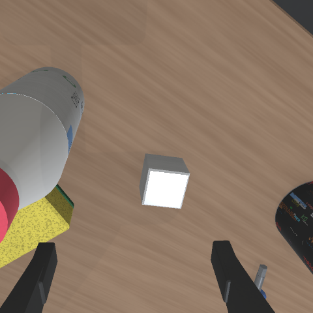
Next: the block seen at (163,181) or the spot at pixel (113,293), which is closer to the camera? The block seen at (163,181) is closer.
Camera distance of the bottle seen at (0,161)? Approximately 105mm.
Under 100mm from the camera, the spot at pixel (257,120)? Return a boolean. False
